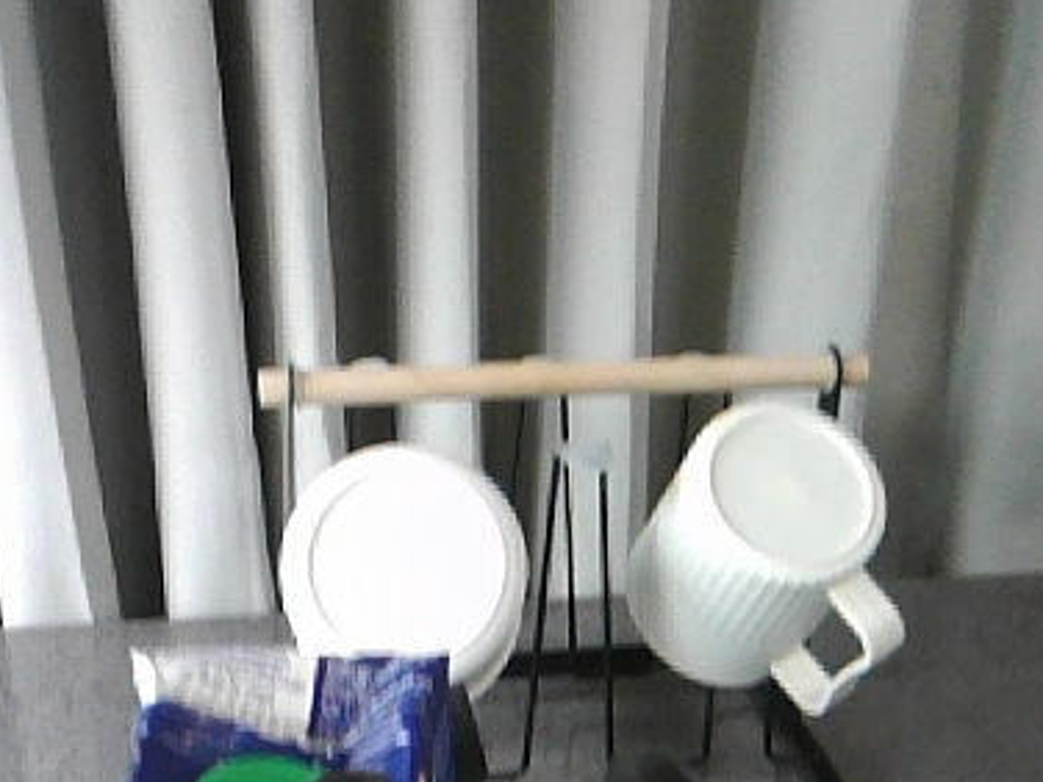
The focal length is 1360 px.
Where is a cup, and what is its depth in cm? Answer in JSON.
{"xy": [755, 544], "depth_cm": 49.3}
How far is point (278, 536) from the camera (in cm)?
72.7
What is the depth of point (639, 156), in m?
0.645
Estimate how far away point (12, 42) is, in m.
0.610
